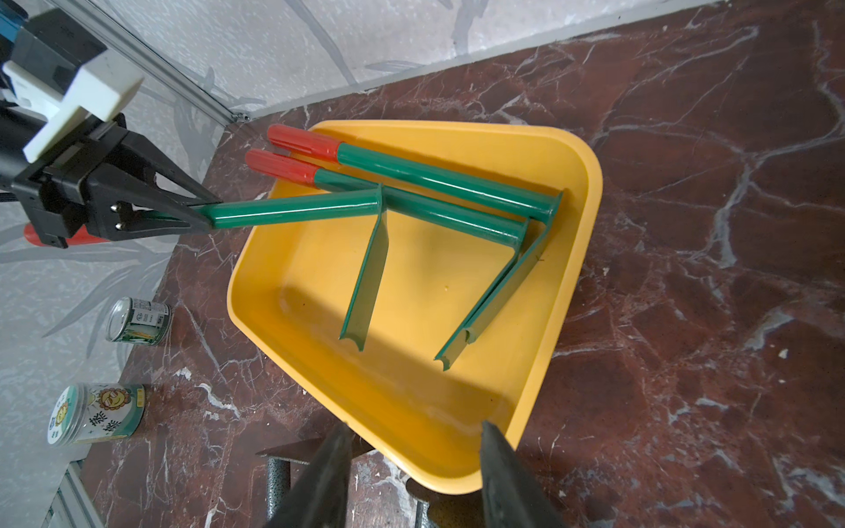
L/R offset to the red grip near (312, 144) from the tips?
A: 11.7 cm right
B: 11.7 cm left
B

how far forward along the tool axis is the red grip near (312, 144) relative to the finger tips
A: 57.0 cm
B: 29.6 cm
B

Teleop check: in the wrist view, should I jog up or down to line up with the red grip near (312, 144), and how far?
A: 5.3 cm up
B: 5.3 cm down
A

